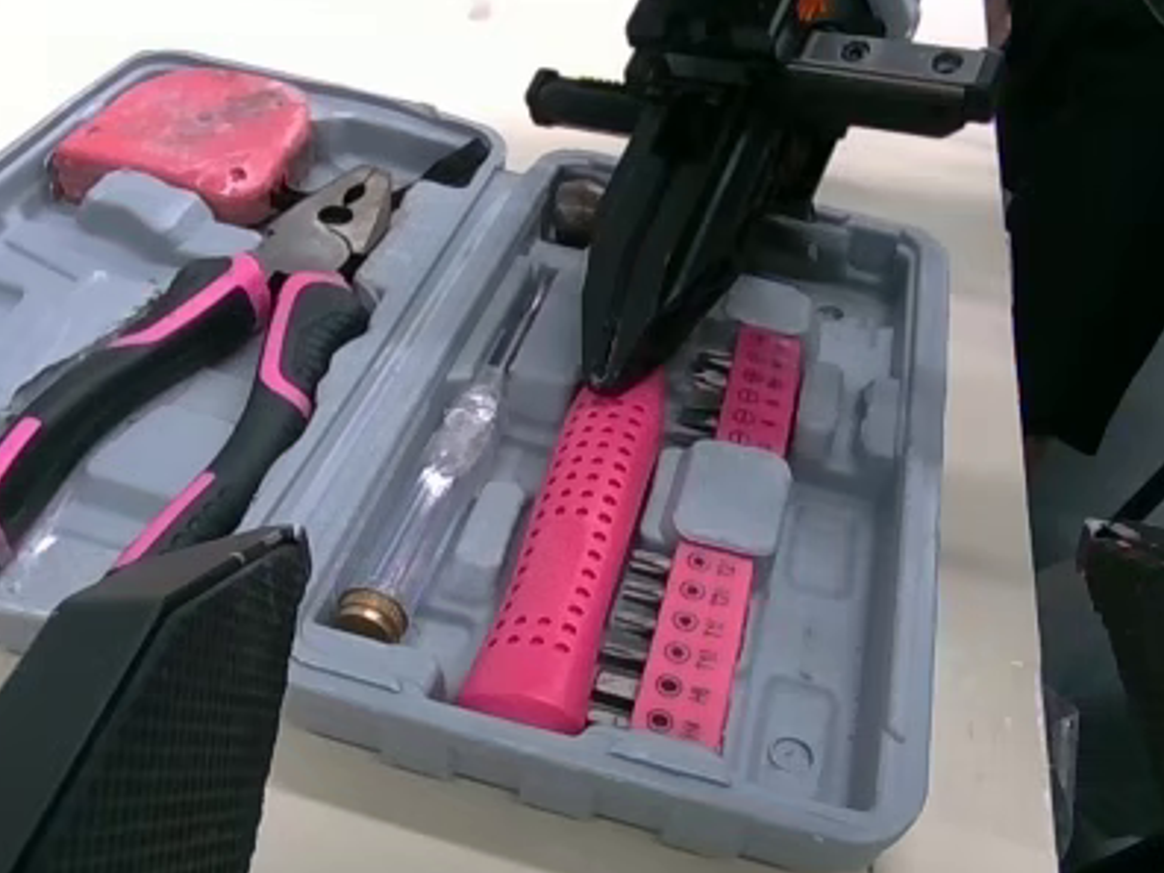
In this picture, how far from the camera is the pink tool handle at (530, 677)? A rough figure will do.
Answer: around 0.20 m
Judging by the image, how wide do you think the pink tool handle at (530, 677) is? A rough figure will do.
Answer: around 0.02 m
